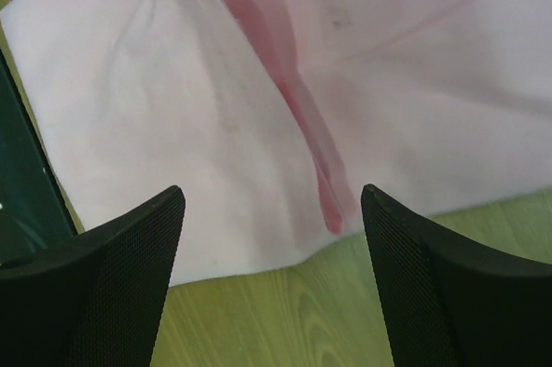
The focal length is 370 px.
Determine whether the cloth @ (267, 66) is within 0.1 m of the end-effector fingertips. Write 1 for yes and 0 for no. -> 1
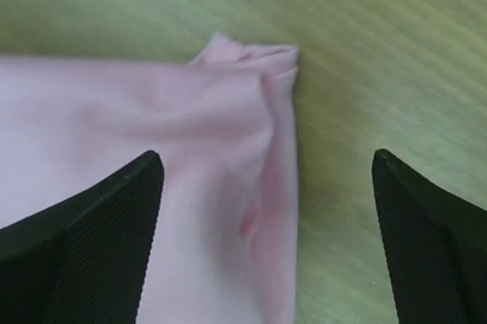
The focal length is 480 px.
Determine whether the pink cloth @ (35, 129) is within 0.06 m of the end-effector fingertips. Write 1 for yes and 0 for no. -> 0
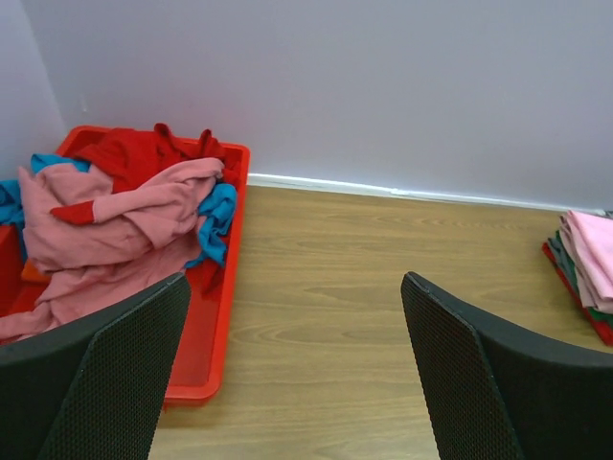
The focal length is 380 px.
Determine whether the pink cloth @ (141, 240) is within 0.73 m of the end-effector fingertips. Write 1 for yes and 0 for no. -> 1
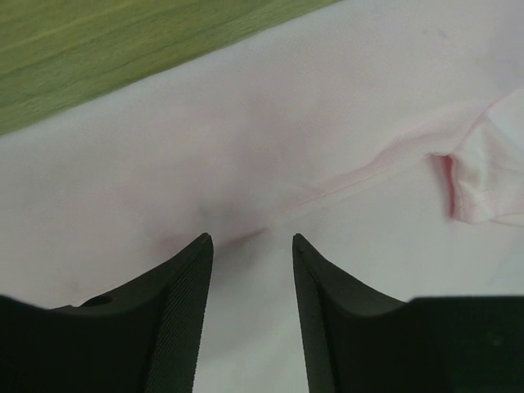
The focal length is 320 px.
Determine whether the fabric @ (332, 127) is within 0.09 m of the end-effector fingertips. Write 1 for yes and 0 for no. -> 1
